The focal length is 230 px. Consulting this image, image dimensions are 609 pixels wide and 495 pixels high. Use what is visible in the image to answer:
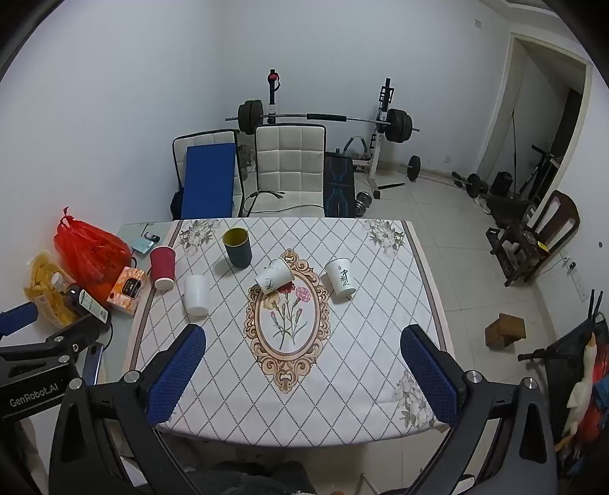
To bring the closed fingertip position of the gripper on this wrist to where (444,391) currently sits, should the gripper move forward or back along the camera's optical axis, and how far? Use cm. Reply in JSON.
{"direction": "back", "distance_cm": 6.1}

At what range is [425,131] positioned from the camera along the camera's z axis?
2185mm

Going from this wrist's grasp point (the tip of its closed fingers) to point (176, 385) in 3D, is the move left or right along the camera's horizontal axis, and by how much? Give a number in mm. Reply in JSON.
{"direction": "left", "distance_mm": 54}

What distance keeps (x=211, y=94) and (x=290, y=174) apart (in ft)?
3.903

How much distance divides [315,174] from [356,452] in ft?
5.236

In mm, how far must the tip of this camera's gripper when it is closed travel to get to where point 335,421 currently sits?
442

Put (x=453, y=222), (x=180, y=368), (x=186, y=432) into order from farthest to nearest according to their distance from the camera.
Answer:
(x=453, y=222) → (x=186, y=432) → (x=180, y=368)

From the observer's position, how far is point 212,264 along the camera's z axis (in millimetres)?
689

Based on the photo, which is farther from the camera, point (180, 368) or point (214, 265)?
point (214, 265)

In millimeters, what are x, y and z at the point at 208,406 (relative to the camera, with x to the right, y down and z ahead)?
(-217, 346, 424)

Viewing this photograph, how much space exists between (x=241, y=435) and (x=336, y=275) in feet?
1.530

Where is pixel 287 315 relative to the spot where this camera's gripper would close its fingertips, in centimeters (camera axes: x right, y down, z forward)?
(-4.0, 11.7, 45.7)

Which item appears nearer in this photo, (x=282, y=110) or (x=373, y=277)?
(x=373, y=277)

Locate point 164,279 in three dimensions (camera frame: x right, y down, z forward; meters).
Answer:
(-0.399, 0.067, 0.586)

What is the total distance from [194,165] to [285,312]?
1.073m

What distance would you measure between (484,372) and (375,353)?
131.4 centimetres

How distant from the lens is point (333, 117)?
5.984ft

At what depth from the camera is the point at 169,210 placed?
1248 mm

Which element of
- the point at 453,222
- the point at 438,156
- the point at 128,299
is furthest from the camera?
the point at 438,156

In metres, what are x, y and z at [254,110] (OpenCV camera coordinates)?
(-0.417, -1.273, 1.709)

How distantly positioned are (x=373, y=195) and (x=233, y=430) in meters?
2.258

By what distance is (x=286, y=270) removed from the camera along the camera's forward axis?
60.5 centimetres

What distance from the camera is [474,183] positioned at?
7.525 feet

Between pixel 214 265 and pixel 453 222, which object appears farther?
pixel 453 222

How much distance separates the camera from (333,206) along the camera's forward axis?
1.819 meters

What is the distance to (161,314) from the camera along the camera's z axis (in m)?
0.569

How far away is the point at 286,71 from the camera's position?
68.57 inches
